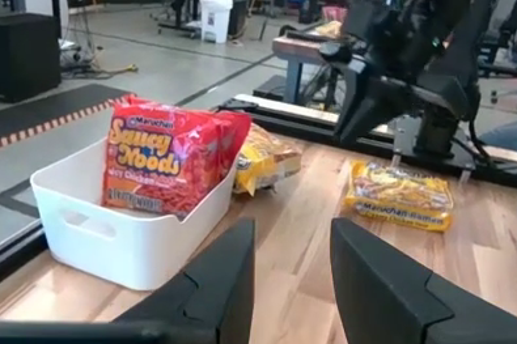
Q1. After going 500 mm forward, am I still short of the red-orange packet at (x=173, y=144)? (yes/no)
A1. No

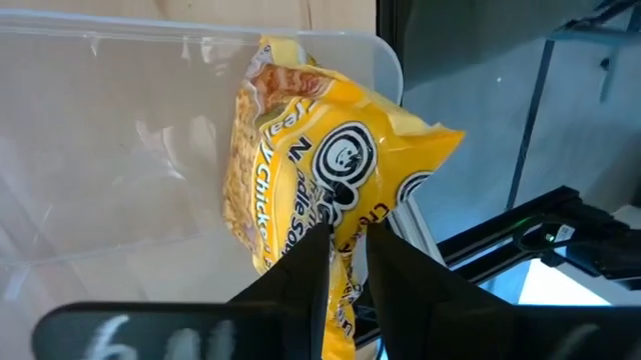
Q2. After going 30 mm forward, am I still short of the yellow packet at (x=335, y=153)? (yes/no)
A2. No

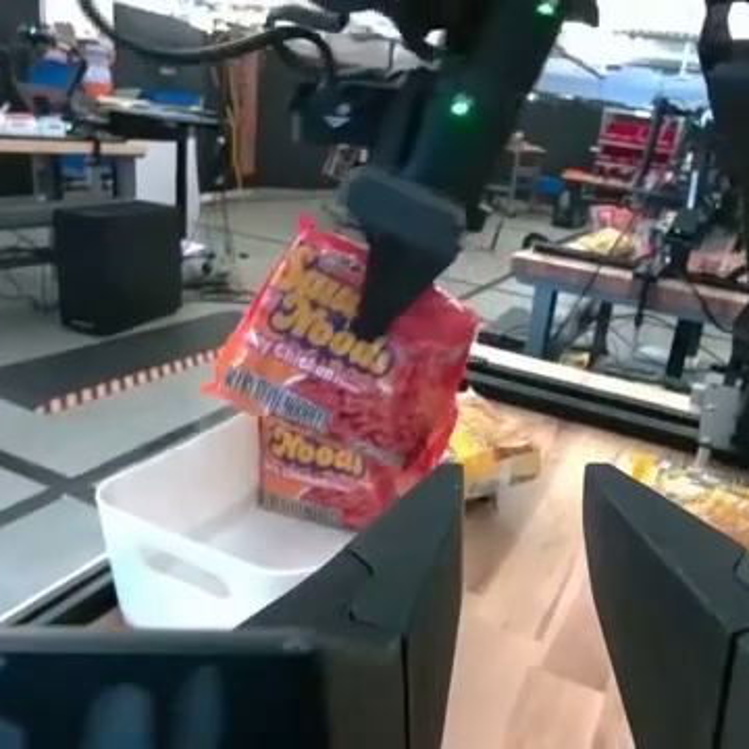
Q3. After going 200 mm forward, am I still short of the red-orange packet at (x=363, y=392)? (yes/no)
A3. Yes

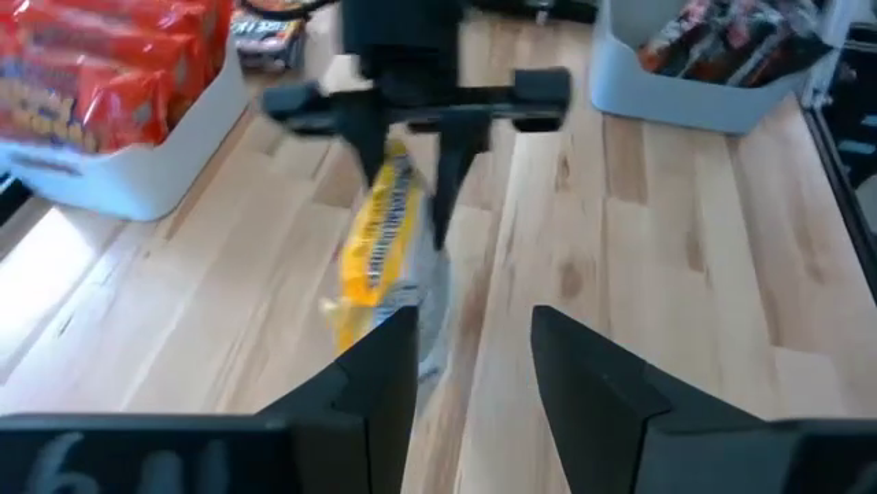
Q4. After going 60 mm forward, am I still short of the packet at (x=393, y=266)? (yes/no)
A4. Yes

